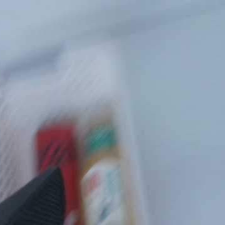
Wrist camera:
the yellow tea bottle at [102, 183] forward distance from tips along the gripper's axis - 20.8 cm
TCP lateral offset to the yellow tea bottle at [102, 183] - left 5.4 cm
